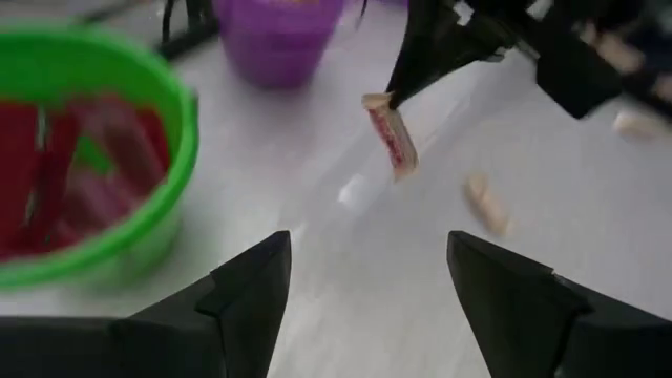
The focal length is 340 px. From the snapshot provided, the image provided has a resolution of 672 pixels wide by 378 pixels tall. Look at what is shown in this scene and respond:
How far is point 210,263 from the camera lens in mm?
300

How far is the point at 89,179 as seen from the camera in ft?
0.913

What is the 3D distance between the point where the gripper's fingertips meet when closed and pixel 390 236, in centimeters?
25.0

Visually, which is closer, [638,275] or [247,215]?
[247,215]

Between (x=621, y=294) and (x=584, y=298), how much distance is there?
0.437 m

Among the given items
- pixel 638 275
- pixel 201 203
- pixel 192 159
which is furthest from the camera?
pixel 638 275

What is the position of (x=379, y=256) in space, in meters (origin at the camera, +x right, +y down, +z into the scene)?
(0.041, 0.064, 0.341)

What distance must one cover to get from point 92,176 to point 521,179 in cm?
47.0

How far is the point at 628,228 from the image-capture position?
17.36 inches

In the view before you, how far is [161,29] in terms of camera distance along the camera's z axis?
1.335 feet

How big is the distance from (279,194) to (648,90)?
0.676m

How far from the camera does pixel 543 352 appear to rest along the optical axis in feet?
0.210

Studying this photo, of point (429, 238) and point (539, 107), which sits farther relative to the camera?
point (539, 107)

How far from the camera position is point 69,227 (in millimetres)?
267

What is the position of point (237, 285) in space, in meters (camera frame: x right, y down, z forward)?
(-0.021, 0.019, 0.071)

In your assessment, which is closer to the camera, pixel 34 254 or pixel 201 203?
pixel 34 254

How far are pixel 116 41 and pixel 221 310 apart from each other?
23.5cm

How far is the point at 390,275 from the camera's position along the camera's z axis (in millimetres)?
334

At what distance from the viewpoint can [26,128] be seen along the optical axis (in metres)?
0.231

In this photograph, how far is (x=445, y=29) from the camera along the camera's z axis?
0.209 meters

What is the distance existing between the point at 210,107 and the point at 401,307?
292mm

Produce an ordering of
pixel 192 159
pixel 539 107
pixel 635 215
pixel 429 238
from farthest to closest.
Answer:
pixel 539 107, pixel 635 215, pixel 429 238, pixel 192 159

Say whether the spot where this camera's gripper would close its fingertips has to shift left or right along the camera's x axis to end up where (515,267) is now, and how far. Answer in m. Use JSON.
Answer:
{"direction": "right", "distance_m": 0.030}

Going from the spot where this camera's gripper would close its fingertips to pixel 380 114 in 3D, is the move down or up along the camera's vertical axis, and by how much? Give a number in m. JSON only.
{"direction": "up", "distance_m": 0.075}

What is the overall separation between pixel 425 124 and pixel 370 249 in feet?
0.650

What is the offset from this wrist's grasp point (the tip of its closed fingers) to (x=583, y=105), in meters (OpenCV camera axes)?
(0.116, -0.064, 0.064)

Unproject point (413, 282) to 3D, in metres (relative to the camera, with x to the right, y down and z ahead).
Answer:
(0.073, 0.089, 0.335)
